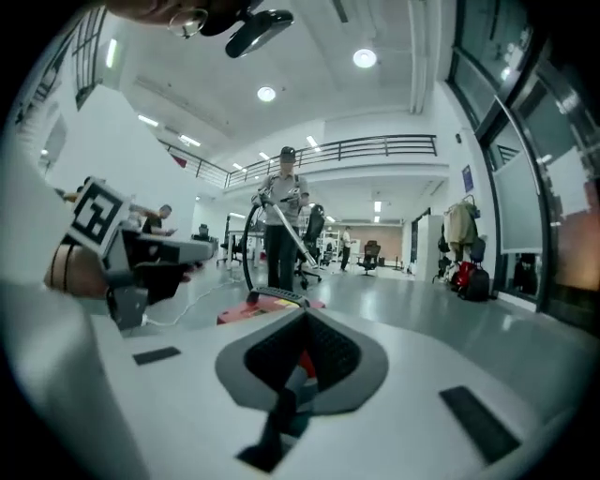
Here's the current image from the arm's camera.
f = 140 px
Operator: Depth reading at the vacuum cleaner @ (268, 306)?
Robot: 0.28 m.
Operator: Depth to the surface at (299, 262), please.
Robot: 2.30 m.
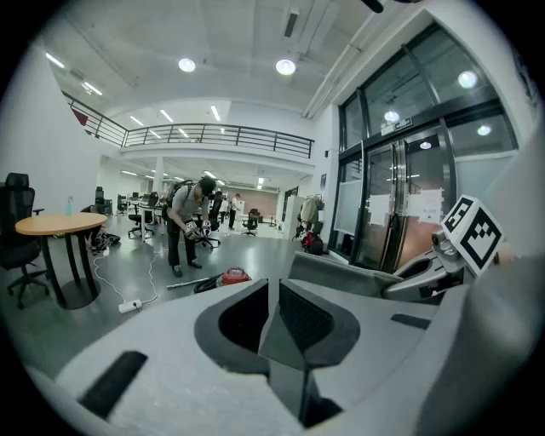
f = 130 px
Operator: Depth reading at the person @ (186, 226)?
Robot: 1.23 m.
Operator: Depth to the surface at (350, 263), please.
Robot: 2.49 m.
